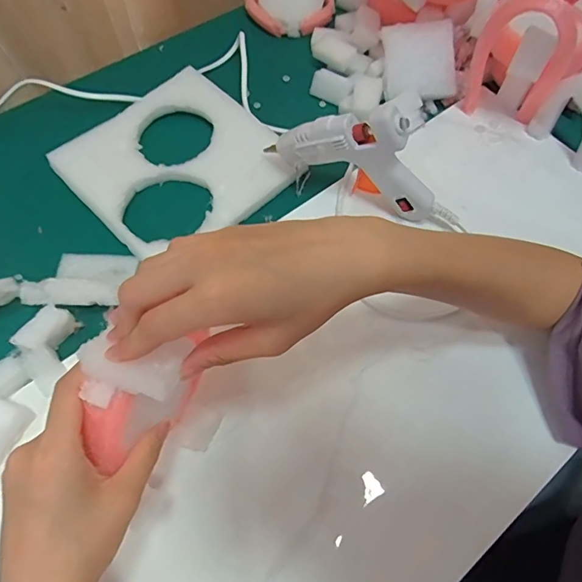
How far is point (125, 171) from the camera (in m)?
0.437
